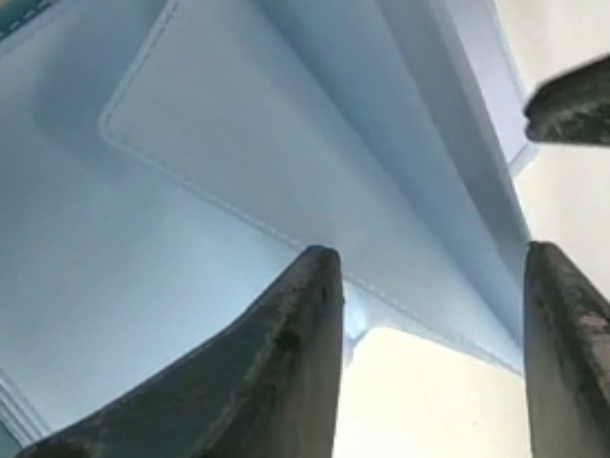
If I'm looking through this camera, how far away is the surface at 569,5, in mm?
263 millimeters, roughly.

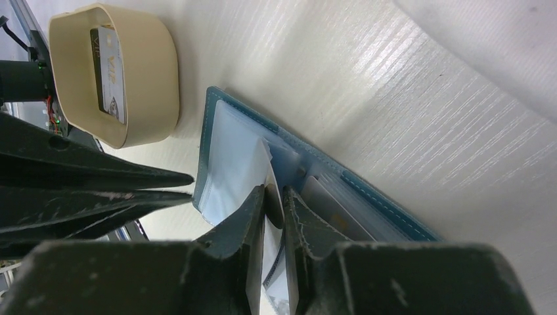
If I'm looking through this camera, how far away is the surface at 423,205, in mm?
116 millimeters, roughly.

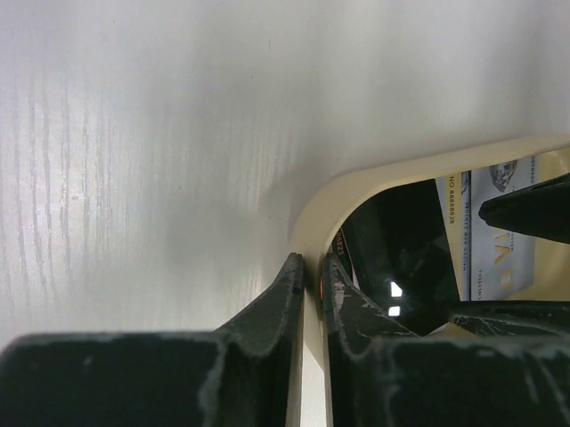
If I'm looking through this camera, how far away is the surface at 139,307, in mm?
160 millimeters, roughly.

